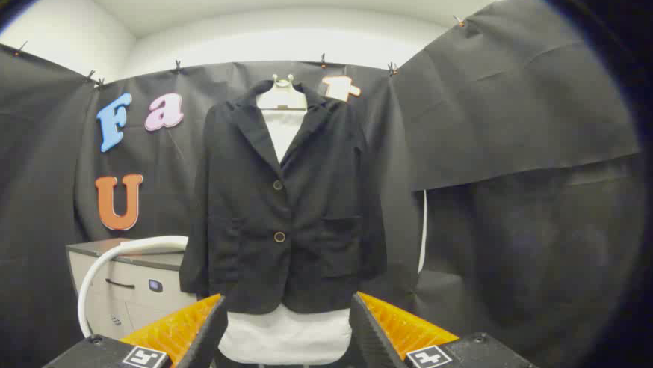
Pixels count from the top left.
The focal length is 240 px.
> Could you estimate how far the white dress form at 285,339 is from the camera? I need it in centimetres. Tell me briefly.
Maybe 43.5 cm.
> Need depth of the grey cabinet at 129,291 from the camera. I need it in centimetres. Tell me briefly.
41.6 cm.
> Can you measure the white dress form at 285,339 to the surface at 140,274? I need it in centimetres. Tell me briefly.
41.3 cm
